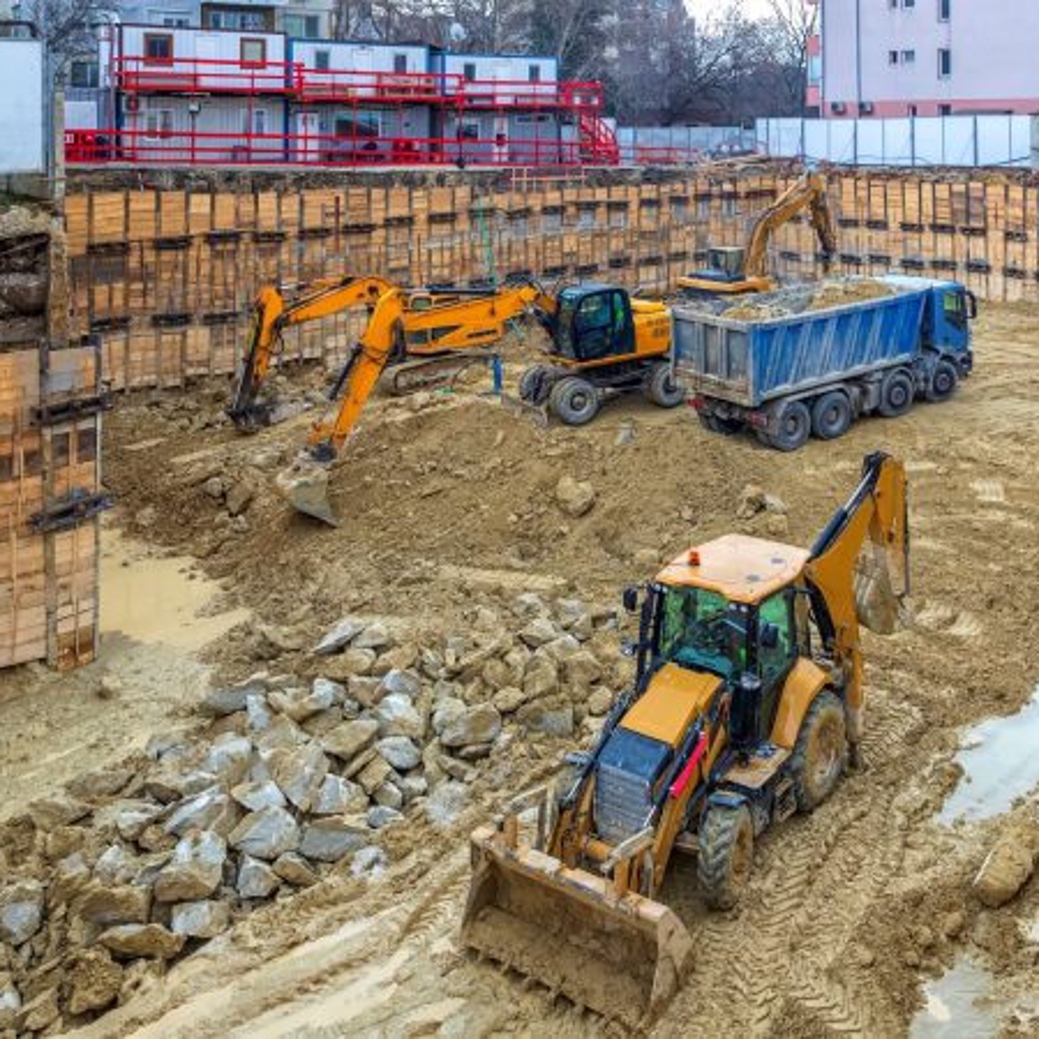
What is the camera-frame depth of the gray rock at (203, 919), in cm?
1003.9
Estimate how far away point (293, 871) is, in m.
10.578
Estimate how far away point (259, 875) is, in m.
10.484
